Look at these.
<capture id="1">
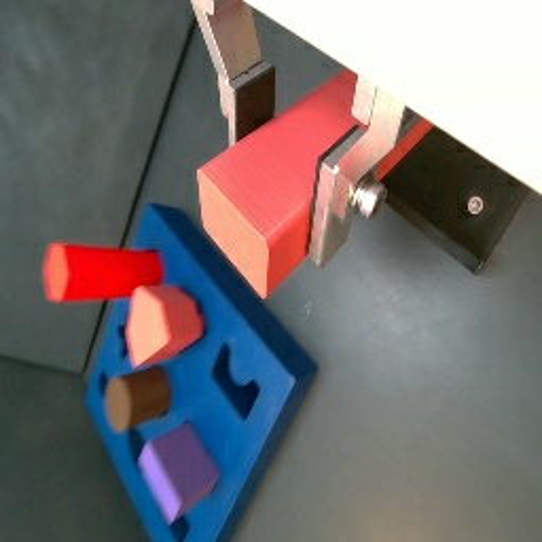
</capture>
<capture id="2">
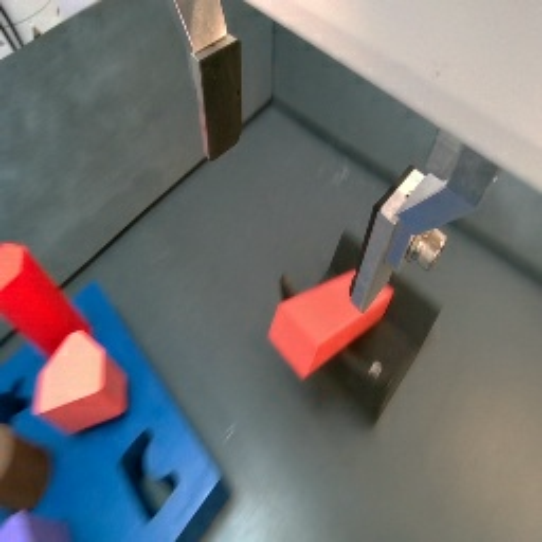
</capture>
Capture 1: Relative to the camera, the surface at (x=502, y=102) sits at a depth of 6.1 cm.
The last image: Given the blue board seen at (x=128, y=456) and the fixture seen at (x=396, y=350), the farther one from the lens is the fixture.
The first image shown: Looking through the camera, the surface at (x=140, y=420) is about 32.4 cm away.
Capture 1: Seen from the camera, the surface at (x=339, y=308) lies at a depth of 30.4 cm.
